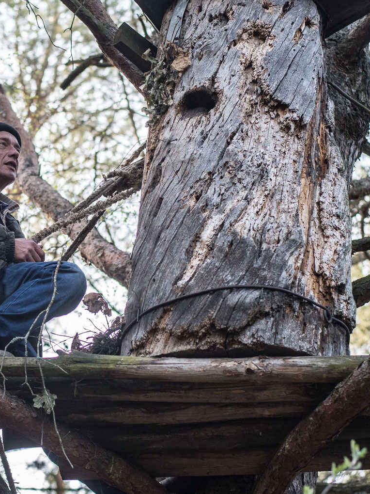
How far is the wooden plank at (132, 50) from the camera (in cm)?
437.5
